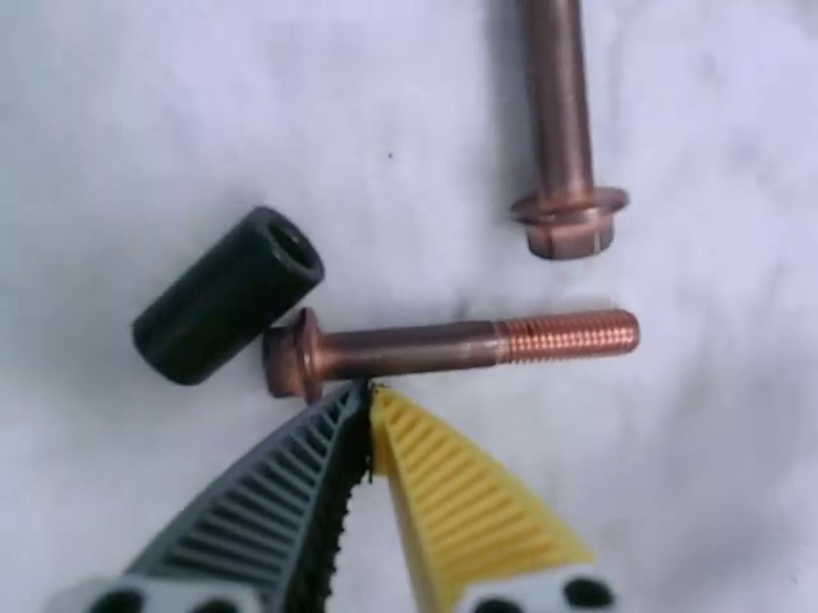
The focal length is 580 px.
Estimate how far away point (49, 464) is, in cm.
13.8
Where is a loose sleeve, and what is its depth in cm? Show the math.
Position in the image: (228, 296)
Edge pixels: (153, 366), (301, 232)
Size in pixels = sqrt((301 - 153)^2 + (366 - 232)^2) = 200 px
Real size ≈ 3.8 cm
Depth = focal length * real size / size in pixels = 580 * 3.8 / 200 = 11.0 cm
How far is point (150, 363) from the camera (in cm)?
11.2
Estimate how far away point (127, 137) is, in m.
0.109
